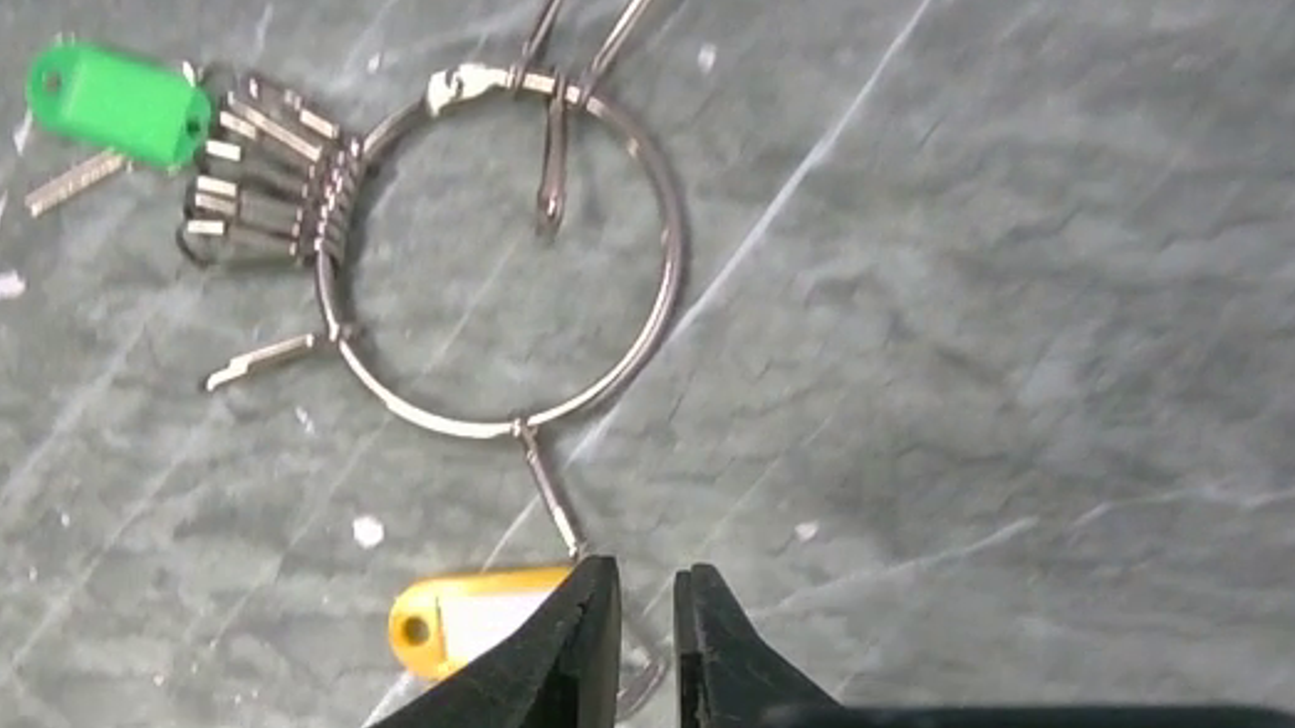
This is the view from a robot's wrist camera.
Query: On the image's horizontal axis, does the yellow key @ (471, 620) fall left or right of the green key @ (117, 97)?
(A) left
(B) right
Result: (B) right
Query: With the gripper fingers opening to 1cm, is the green key @ (117, 97) too wide to fit between them?
(A) No
(B) Yes
Result: (B) Yes
Query: Direction in the image for moving the green key @ (117, 97) to the yellow key @ (471, 620)? Pick up or down.
(A) up
(B) down
Result: (B) down
